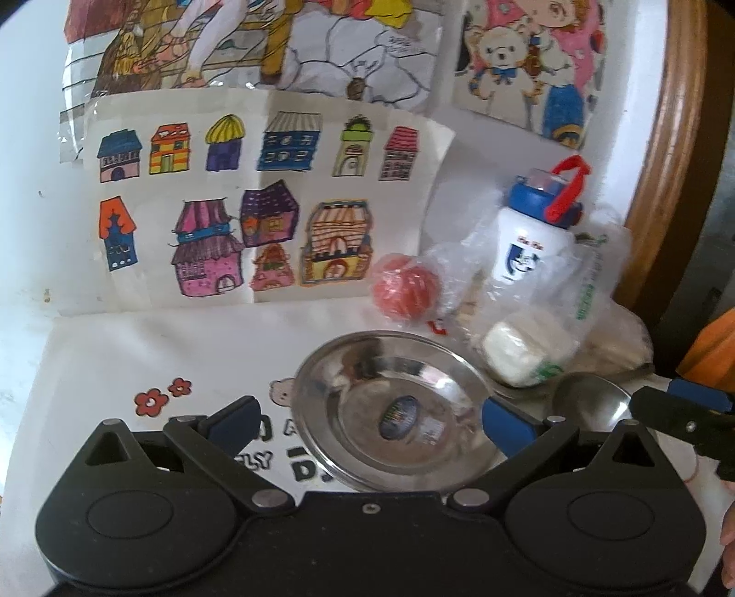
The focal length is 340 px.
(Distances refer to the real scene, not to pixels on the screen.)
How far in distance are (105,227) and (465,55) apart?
0.43 meters

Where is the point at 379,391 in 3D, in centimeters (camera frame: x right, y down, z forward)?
(0.7, 6.6, 29.4)

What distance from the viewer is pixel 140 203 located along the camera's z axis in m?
0.27

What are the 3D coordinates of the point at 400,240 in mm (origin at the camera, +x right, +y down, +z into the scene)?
(36, -91, 408)

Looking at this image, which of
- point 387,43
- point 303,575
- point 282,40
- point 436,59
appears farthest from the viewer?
point 436,59

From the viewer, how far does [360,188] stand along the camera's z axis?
355mm

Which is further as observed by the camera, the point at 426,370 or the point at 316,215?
the point at 316,215

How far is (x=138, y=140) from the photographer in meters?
0.23

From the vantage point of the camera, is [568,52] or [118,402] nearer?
[118,402]

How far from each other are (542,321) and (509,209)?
6.39 inches

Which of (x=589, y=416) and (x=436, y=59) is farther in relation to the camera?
(x=436, y=59)

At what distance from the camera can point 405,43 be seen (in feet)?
0.87

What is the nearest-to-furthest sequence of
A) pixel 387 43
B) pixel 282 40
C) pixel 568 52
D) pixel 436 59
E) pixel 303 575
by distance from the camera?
pixel 303 575 < pixel 282 40 < pixel 387 43 < pixel 436 59 < pixel 568 52

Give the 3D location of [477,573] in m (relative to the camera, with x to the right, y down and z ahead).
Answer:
(0.016, 0.039, 0.039)

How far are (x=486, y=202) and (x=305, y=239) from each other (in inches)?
9.14

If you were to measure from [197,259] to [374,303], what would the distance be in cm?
21.3

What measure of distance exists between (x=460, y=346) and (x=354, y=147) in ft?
0.78

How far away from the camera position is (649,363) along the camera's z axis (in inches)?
14.55

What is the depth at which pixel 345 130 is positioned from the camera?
1.010 feet

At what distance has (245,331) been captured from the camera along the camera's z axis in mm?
340

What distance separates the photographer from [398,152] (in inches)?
13.45

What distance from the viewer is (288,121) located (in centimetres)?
28.3

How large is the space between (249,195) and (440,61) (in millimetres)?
248
